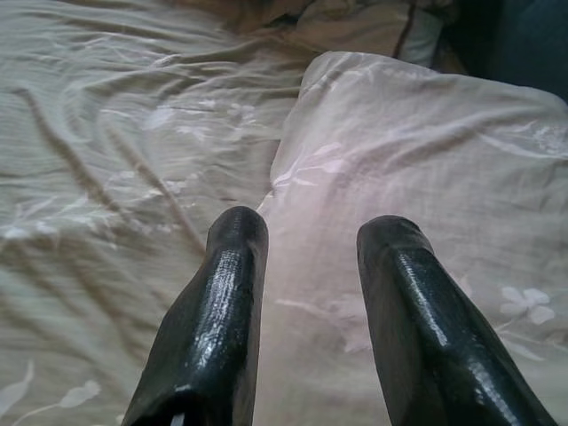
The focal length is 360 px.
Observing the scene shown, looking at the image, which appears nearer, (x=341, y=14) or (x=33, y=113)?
(x=33, y=113)

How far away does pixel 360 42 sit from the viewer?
712mm

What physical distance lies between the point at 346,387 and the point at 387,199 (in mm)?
186

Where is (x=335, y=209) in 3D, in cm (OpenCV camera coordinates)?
(4.8, -0.4, 34.8)

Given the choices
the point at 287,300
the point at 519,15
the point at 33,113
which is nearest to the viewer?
the point at 287,300

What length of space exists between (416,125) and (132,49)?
50.4cm

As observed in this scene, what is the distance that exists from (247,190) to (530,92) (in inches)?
16.93

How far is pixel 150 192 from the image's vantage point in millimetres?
435

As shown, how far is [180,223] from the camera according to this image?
0.42 m

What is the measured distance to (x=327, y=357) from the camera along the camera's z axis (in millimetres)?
261

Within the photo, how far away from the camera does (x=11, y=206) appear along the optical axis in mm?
403

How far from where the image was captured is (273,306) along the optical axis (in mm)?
282

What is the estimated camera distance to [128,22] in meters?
0.67

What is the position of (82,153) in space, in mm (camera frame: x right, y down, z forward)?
(-267, -78, 461)

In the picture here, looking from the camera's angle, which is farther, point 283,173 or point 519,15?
point 519,15

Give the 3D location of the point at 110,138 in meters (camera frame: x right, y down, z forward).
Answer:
(-0.244, -0.105, 0.490)

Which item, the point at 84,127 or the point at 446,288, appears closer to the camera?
the point at 446,288

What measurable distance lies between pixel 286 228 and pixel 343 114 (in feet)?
0.62

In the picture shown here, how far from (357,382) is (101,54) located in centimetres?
63.9

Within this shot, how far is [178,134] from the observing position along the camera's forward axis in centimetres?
52.3

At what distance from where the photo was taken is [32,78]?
1.761ft

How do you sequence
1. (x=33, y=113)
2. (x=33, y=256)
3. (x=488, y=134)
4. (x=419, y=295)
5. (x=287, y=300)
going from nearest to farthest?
(x=419, y=295) < (x=287, y=300) < (x=33, y=256) < (x=488, y=134) < (x=33, y=113)

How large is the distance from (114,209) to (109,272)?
7.5 centimetres
